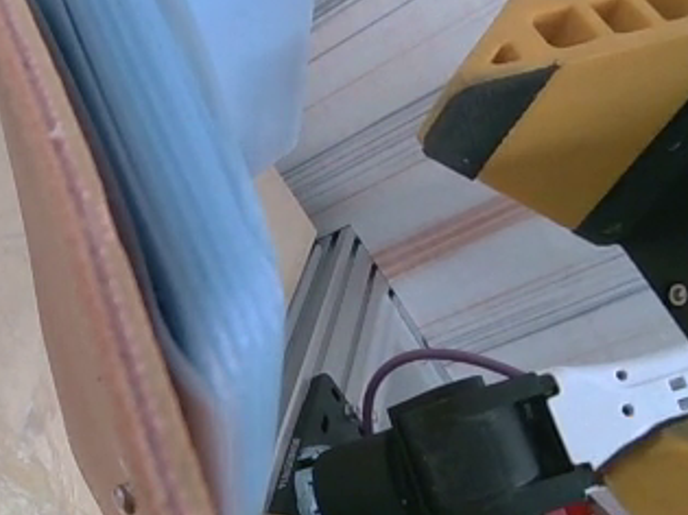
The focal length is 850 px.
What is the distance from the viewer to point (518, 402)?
1.438 feet

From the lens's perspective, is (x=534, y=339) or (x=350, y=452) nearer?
(x=350, y=452)

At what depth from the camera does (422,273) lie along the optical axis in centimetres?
78.5

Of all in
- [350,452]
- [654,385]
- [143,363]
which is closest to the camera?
[143,363]

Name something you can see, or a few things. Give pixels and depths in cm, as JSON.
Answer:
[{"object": "card holder", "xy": [101, 284], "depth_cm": 5.9}]

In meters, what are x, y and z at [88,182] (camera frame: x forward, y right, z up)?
(0.061, -0.019, 0.006)

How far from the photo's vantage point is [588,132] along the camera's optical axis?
7.08 inches

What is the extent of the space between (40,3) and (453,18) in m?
0.639

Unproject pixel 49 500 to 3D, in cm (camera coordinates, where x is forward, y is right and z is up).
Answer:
(33.5, -12.0, -10.0)

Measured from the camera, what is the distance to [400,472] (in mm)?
465

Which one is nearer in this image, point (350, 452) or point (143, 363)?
point (143, 363)

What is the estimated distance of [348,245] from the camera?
2.452 feet

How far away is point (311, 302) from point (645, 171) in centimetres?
46.0

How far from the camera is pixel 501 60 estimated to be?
0.166 meters

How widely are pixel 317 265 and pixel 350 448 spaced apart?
0.769 ft

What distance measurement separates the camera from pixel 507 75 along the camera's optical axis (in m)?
0.158

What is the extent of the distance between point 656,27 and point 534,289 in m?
0.623

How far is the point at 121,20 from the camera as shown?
0.068 meters
